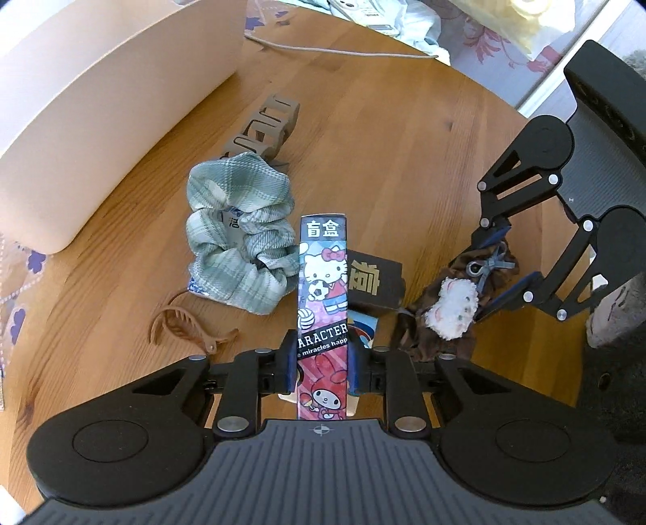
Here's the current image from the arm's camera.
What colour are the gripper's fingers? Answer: Black and dark grey
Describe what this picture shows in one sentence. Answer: A black gripper holds a narrow, colourful box with cartoon characters over a round wooden table scattered with hair accessories.
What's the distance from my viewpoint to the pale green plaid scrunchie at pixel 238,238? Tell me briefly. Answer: Somewhere near 15.3 centimeters.
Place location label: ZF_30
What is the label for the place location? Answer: The place location label is ZF_30.
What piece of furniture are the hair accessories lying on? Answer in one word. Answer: Table
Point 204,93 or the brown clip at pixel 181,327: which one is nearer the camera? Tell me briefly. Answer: The brown clip at pixel 181,327 sits closer.
